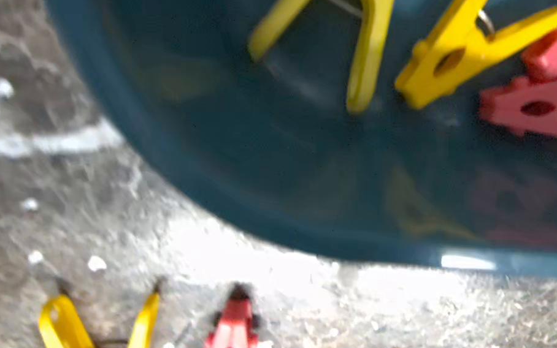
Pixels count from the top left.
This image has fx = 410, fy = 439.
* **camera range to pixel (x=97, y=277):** 15 centimeters
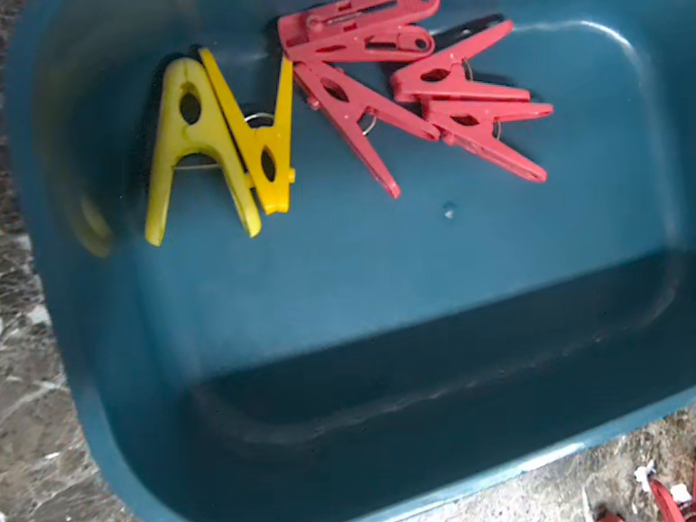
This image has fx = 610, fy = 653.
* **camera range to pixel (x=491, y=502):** 25 centimeters
